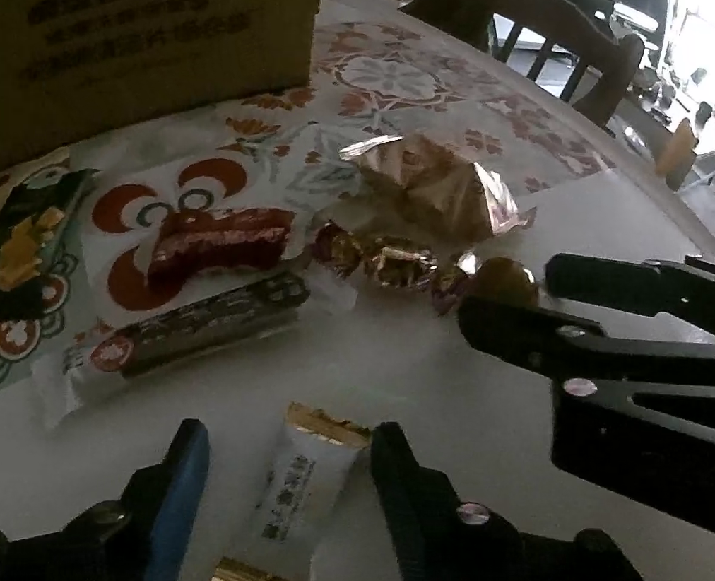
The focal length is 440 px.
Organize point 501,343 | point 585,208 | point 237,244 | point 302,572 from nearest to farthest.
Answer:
1. point 302,572
2. point 501,343
3. point 237,244
4. point 585,208

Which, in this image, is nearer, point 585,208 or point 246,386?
point 246,386

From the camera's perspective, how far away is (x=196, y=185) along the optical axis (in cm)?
19.0

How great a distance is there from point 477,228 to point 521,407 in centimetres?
6.5

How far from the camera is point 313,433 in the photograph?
0.378 feet

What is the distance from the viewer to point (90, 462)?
105mm

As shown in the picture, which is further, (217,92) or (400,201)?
(217,92)

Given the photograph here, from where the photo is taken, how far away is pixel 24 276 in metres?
0.132

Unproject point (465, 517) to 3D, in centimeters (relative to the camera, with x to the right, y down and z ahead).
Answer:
(2.2, 4.3, 7.4)

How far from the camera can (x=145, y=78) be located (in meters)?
0.204

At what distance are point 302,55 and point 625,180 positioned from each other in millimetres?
235

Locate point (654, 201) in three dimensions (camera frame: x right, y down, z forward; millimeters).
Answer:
(216, -67, 254)

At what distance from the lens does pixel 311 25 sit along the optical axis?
0.757ft

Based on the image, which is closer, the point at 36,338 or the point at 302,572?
the point at 302,572

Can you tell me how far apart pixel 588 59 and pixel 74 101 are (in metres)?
0.530

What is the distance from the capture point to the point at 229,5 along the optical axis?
0.642 ft

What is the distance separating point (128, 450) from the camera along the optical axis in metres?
0.110

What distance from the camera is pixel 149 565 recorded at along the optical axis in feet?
0.188

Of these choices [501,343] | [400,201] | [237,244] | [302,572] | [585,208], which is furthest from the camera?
[585,208]

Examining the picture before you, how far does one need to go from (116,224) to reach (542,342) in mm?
172

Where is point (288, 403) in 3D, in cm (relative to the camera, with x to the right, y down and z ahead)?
(-2.1, 3.4, 12.9)

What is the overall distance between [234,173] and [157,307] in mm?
84

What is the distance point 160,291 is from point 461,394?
113mm
